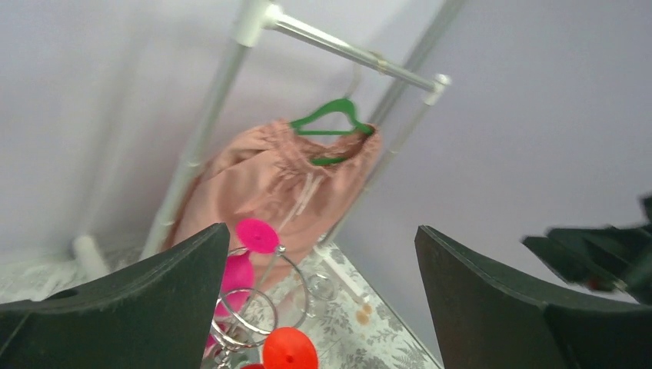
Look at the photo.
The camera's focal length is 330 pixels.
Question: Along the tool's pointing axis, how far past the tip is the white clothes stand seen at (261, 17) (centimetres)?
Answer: 25 cm

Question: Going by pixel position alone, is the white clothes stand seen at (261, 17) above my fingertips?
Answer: yes

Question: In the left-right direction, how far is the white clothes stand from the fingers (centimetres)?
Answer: left: 6 cm

